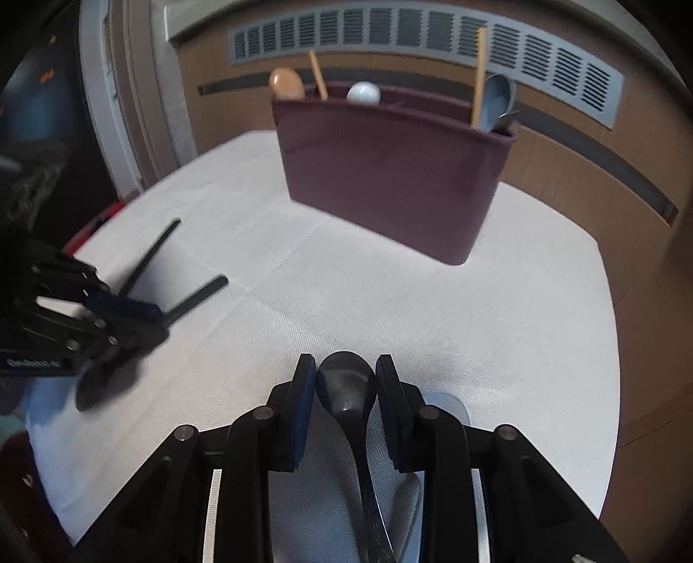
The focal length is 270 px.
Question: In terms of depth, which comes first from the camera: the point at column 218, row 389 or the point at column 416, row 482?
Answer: The point at column 416, row 482

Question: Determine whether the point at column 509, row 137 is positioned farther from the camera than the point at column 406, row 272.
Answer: No

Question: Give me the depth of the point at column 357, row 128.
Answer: 14.9 cm

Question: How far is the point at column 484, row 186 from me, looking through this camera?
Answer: 13.3 cm

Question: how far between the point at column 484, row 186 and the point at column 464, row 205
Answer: 1.8 cm

